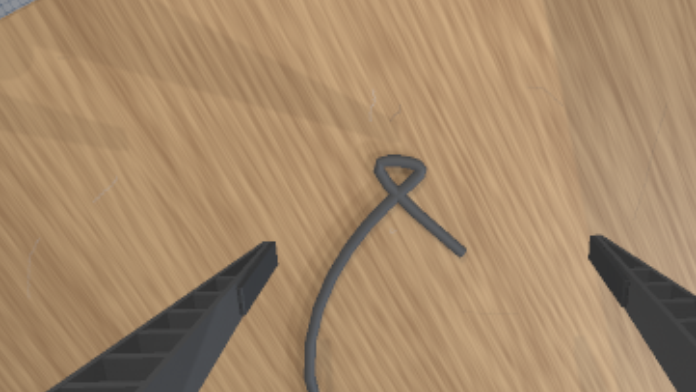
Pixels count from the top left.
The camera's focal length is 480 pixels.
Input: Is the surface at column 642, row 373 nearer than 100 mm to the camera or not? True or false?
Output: False.
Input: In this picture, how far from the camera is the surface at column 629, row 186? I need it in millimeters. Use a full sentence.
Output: The surface at column 629, row 186 is at a depth of 220 mm.
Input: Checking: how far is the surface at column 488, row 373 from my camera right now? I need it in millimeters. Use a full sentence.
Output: The z-distance from the camera to the surface at column 488, row 373 is 260 mm.
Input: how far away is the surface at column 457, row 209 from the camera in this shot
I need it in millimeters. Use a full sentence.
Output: The range from the camera to the surface at column 457, row 209 is 236 mm.
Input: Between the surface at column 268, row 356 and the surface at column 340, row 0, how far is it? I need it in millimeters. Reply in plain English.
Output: Straight-line distance, the surface at column 340, row 0 to the surface at column 268, row 356: 185 mm.
